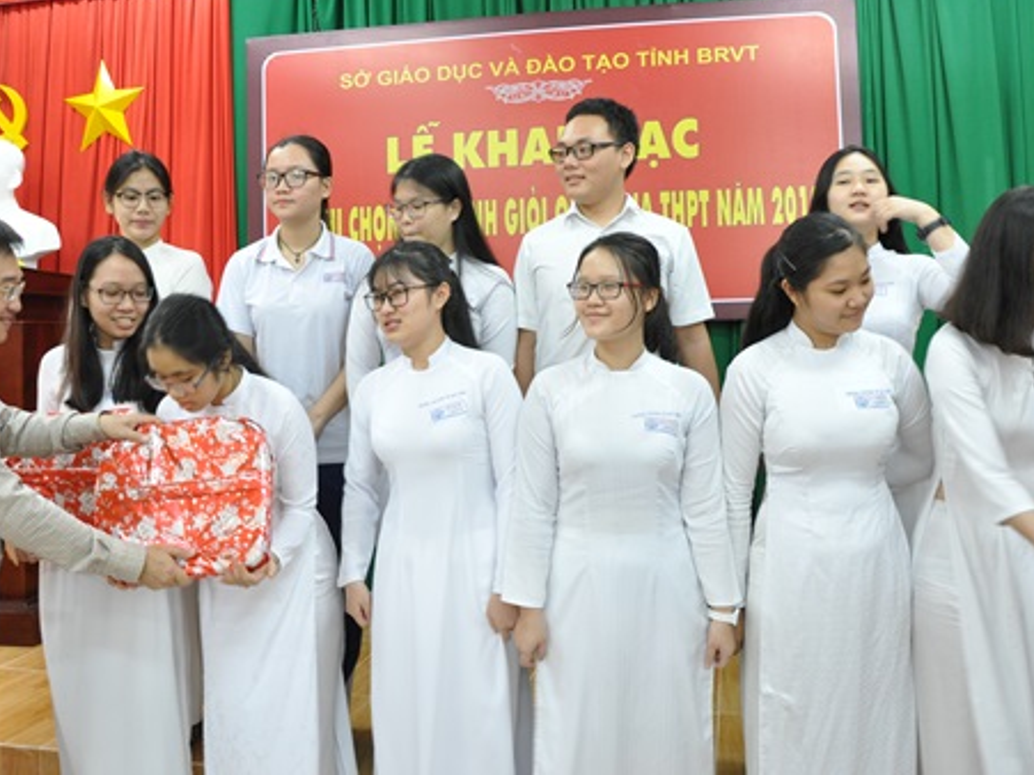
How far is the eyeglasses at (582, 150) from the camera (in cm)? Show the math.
Edge pixels: (549, 152), (624, 144)
True size ≈ 18.8 cm
Size in the image = √((624 - 549)² + (152 - 144)²) = 75 px
Focal length ≈ 1030 px
Depth = focal length × true size / size in the image = 1030 × 18.8 / 75 = 258.2 cm
